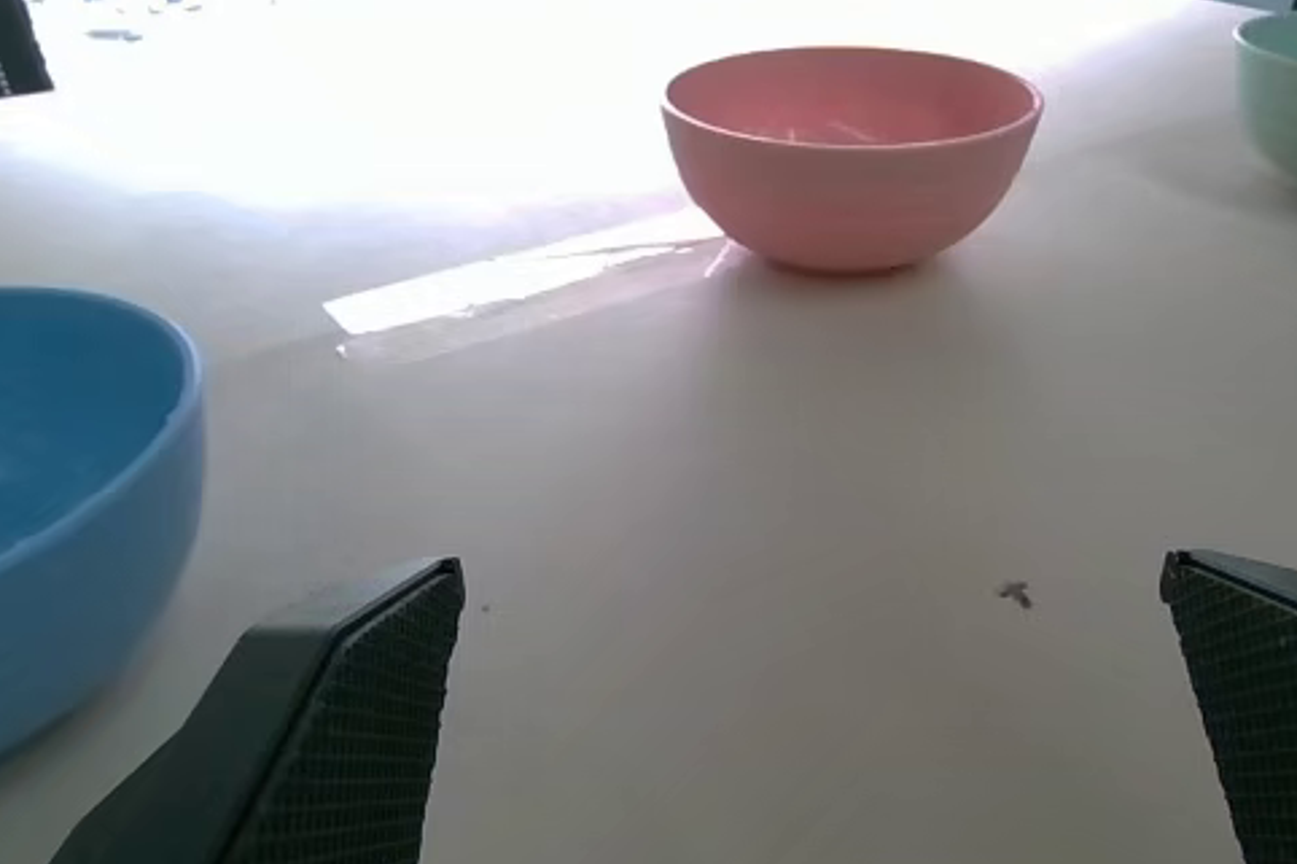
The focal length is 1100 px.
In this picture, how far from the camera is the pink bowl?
About 32.8 centimeters
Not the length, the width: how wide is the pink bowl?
About 11.1 centimeters
